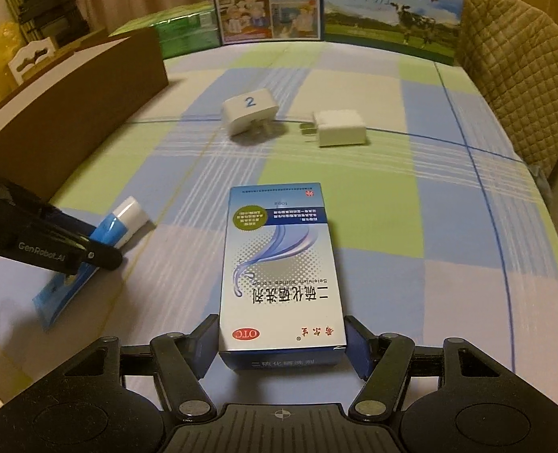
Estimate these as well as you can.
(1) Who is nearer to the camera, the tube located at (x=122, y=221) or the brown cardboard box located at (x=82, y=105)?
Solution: The tube
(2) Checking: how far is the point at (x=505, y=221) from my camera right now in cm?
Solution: 22.6 cm
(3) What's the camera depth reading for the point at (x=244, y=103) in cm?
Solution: 29.5 cm
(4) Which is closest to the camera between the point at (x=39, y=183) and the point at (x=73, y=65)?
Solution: The point at (x=39, y=183)
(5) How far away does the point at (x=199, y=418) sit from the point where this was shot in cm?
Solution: 5.2 cm
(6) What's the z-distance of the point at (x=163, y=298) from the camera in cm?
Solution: 20.3 cm
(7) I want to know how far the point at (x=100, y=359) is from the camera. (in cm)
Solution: 7.2 cm
